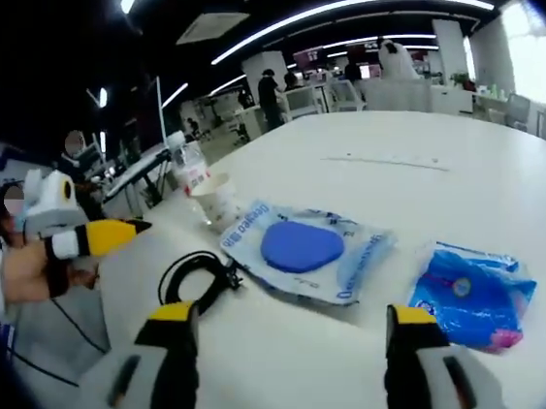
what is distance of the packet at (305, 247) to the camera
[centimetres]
Approximately 22.6 centimetres.

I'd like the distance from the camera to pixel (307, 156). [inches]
Approximately 20.1 inches.

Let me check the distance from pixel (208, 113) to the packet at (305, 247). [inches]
That's roughly 233.5 inches.

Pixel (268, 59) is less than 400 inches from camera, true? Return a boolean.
True

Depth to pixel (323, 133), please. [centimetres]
I'd say 66.5 centimetres.

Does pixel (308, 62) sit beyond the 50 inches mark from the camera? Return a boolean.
True

